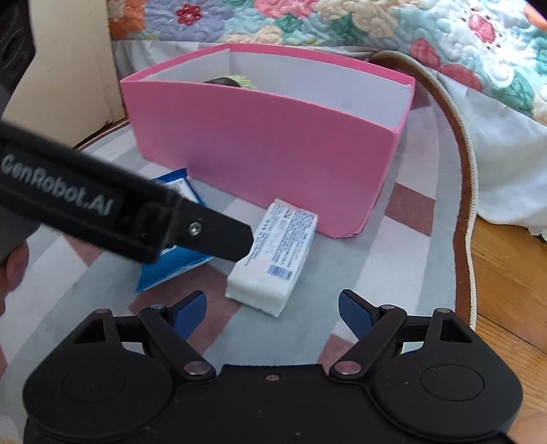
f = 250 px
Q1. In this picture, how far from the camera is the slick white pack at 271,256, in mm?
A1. 175 millimeters

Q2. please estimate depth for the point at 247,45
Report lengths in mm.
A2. 305 millimeters

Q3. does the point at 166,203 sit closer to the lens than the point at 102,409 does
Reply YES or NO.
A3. NO

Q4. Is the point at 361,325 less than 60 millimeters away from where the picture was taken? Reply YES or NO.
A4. NO

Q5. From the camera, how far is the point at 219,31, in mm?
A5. 324 millimeters

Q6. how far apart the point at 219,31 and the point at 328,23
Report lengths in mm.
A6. 188 millimeters

